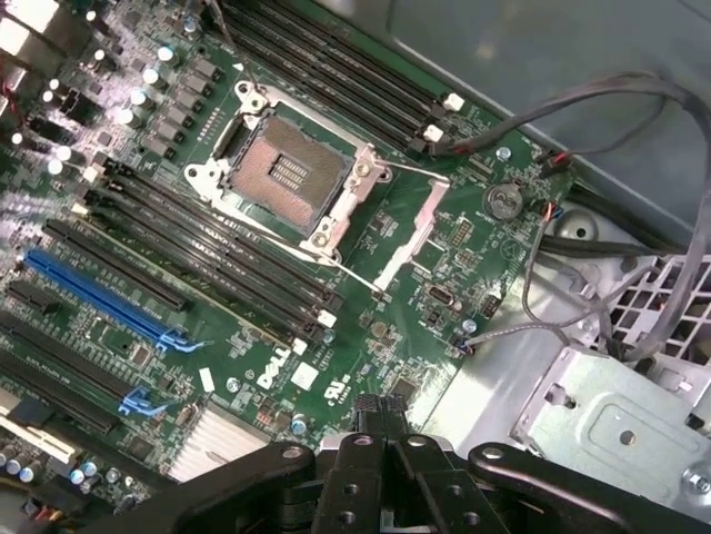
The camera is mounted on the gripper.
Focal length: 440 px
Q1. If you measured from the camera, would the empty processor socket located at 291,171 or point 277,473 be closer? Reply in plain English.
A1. Point 277,473 sits closer.

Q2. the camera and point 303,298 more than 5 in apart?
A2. yes

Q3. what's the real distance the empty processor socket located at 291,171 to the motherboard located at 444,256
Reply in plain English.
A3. Roughly 4.0 in.

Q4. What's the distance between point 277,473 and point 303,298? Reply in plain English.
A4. Best guess: 6.2 in.

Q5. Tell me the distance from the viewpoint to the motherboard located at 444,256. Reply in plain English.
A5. The motherboard located at 444,256 sits about 10.0 in away.

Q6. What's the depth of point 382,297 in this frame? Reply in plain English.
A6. 10.0 in or so.

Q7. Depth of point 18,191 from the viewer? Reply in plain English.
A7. It's about 9.8 in away.

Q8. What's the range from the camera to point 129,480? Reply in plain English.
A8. Approximately 10.0 in.

